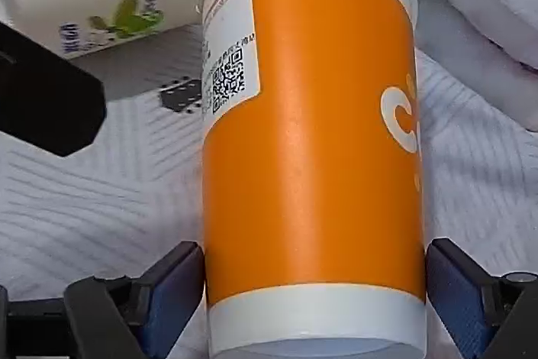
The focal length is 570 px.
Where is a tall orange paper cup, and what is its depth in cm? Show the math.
Location: (311, 120)
Edge pixels: (203, 154), (419, 147)
Size in the image = √((419 - 203)² + (154 - 147)²) = 216 px
Actual size ≈ 5.5 cm
Distance = focal length × actual size / size in the image = 570 × 5.5 / 216 = 14.5 cm
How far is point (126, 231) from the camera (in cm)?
18.6
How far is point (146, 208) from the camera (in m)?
0.19
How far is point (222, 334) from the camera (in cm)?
12.4
